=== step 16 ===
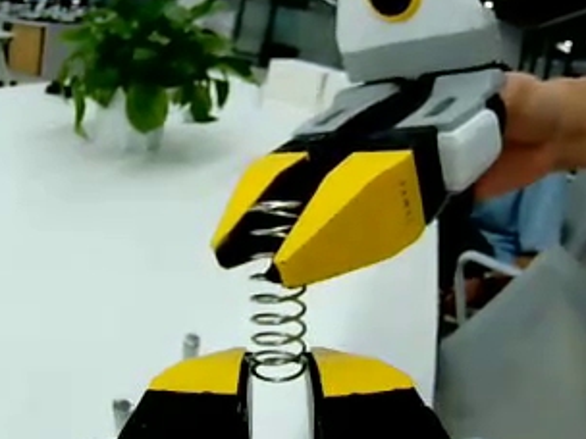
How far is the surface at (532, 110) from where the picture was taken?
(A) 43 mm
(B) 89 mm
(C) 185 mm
C
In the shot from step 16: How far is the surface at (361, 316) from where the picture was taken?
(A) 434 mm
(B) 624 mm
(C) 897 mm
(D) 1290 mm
A
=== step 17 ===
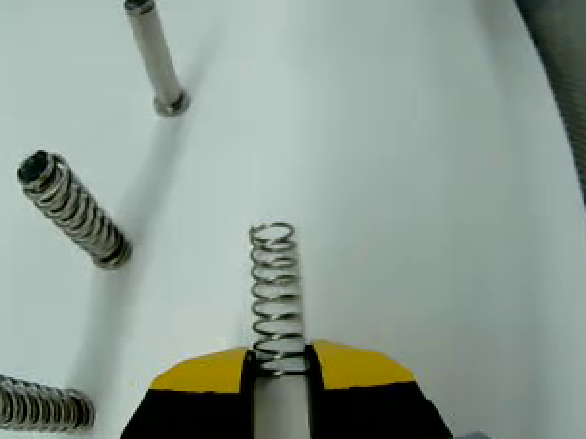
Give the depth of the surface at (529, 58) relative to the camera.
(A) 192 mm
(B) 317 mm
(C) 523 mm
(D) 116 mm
A
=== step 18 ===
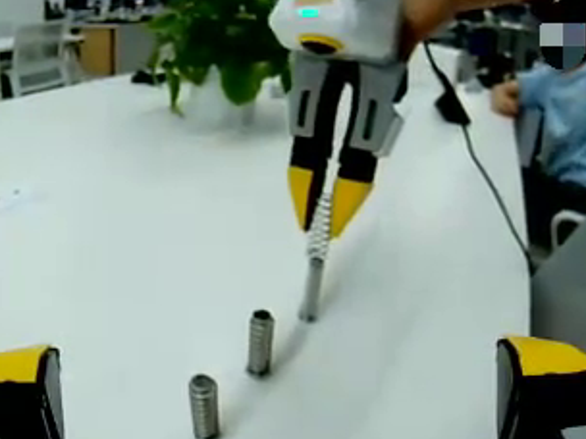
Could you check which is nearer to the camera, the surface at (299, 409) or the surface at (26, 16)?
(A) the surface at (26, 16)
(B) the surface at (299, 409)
B
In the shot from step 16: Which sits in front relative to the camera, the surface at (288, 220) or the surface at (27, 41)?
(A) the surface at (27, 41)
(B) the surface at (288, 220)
B
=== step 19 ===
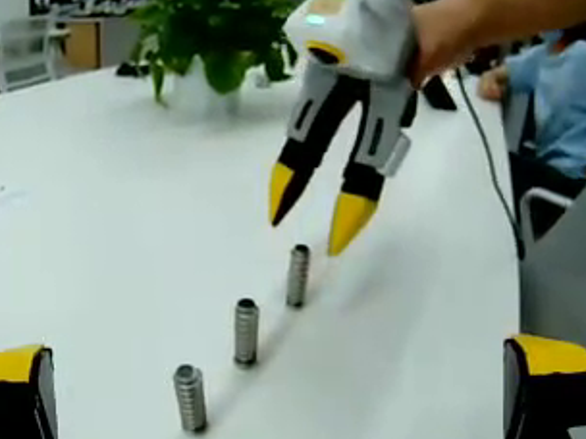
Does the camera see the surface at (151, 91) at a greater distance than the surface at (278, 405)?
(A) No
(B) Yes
B
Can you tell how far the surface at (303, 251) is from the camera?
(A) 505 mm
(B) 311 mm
B
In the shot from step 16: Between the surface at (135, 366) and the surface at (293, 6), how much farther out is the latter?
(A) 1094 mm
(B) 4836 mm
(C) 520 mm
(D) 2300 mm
B
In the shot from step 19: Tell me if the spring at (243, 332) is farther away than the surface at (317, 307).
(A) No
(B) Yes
A
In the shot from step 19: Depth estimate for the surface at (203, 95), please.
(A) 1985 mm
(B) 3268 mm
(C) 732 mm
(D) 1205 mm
C
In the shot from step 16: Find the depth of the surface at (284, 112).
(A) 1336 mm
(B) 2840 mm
A
